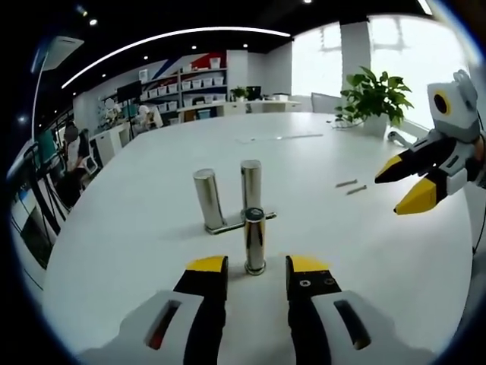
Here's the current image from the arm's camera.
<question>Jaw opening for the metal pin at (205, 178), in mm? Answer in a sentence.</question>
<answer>The metal pin at (205, 178) is approximately 19mm in width.</answer>
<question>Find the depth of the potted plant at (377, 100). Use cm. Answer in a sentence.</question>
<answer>The range from the camera to the potted plant at (377, 100) is 50cm.</answer>
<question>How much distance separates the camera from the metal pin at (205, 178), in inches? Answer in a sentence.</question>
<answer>The camera sees the metal pin at (205, 178) at a depth of 5in.</answer>
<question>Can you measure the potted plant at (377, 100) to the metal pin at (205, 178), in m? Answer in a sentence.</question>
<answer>In the real scene, the potted plant at (377, 100) and the metal pin at (205, 178) are separated by 0.81m, point to point.</answer>
